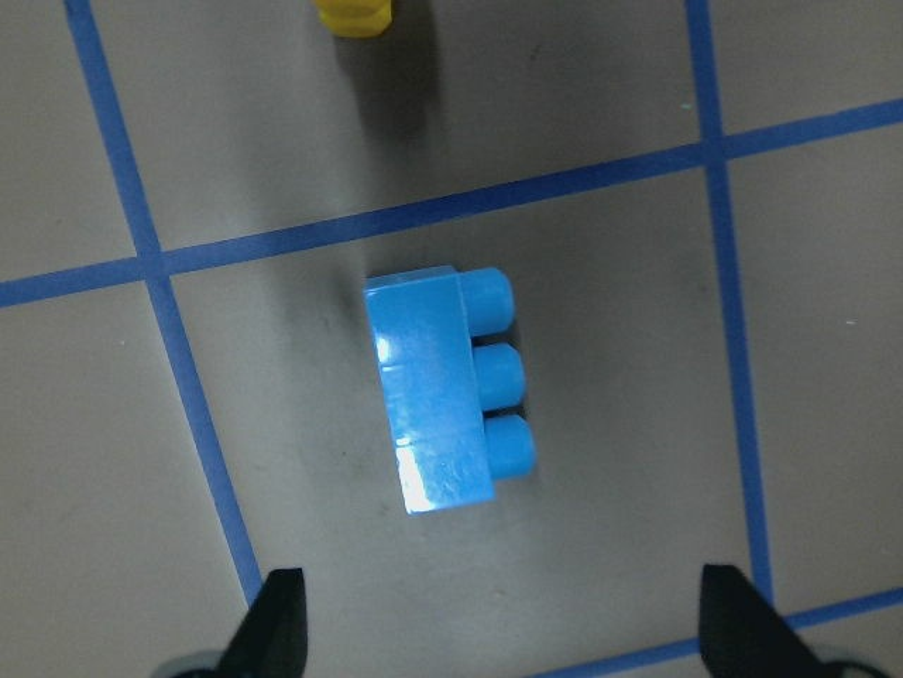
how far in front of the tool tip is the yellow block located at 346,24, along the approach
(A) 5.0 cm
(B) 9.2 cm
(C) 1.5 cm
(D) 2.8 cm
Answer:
(B) 9.2 cm
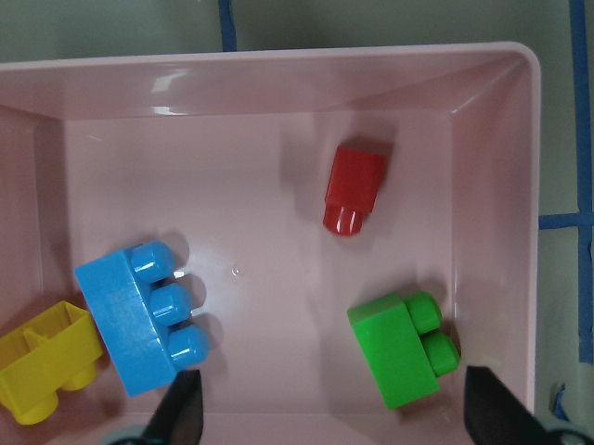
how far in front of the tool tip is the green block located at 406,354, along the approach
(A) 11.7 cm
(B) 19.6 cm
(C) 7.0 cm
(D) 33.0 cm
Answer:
(A) 11.7 cm
